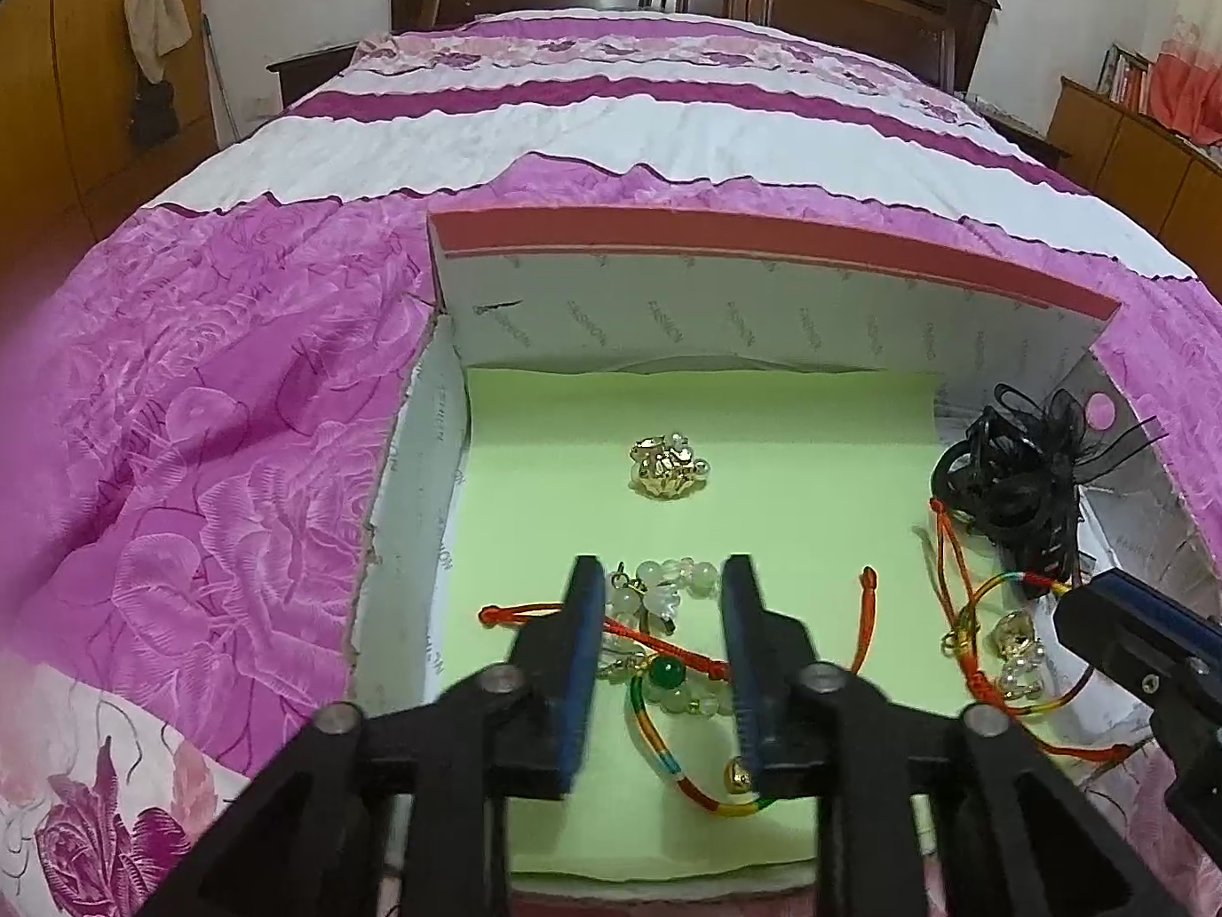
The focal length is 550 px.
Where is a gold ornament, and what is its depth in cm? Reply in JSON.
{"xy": [663, 465], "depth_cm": 18.5}
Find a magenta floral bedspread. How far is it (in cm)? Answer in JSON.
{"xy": [224, 425], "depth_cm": 17.7}
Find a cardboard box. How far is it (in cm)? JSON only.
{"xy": [756, 238], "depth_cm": 15.6}
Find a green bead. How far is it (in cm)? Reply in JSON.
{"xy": [667, 671], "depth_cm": 13.4}
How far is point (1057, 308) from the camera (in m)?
0.174
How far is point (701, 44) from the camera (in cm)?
96.4
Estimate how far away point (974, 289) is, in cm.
17.0
